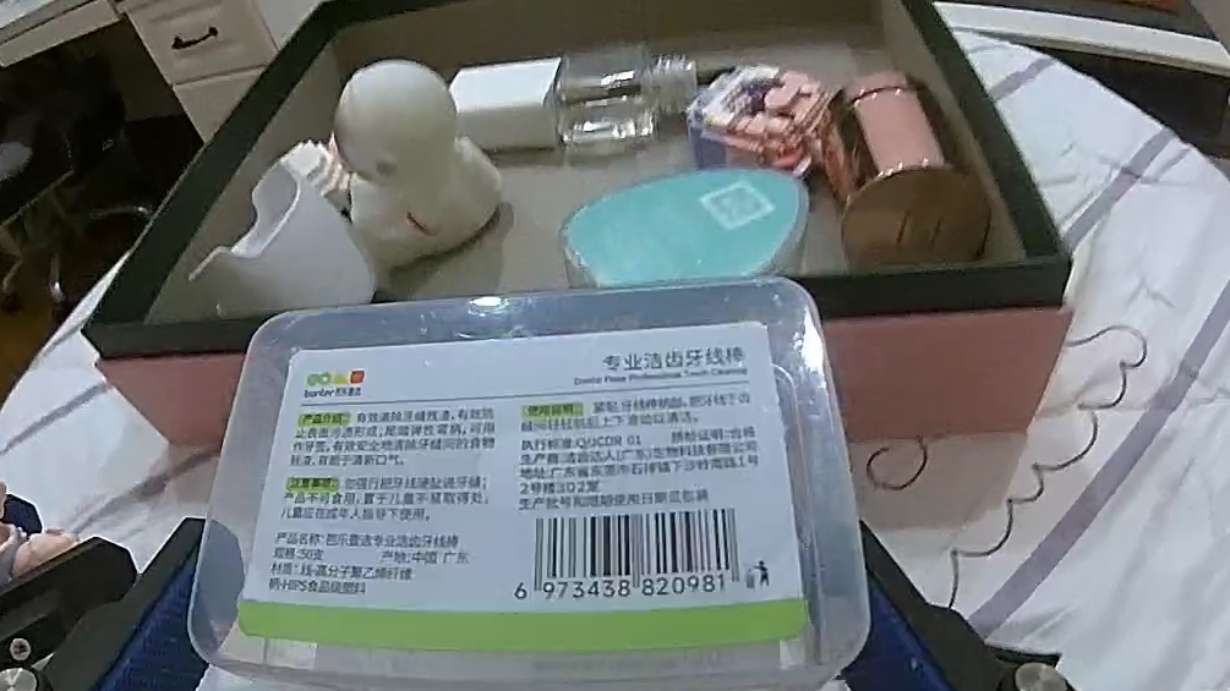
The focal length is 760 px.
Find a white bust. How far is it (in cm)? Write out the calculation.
Location: (410, 170)
Edge pixels: (351, 75), (454, 251)
Apparent span = √((454 - 351)² + (251 - 75)²) = 204 px
True span ≈ 7.2 cm
Distance from the camera = focal length × true span / apparent span = 760 × 7.2 / 204 = 26.8 cm
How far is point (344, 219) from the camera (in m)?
0.254
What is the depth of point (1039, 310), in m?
0.140
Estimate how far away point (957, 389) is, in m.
0.162
